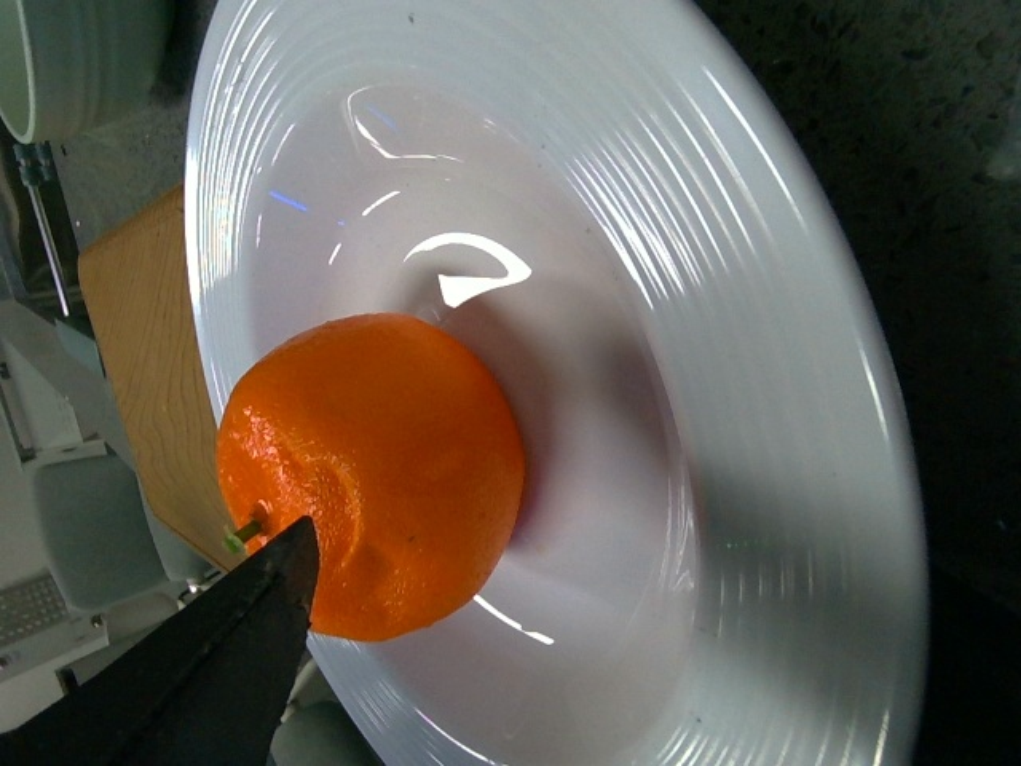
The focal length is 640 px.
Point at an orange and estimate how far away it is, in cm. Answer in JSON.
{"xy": [370, 426], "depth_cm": 12.1}
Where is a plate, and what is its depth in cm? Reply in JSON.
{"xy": [565, 182], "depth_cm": 8.9}
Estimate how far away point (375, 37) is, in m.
0.111
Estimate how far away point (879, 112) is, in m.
0.086
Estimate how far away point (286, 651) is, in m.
0.088
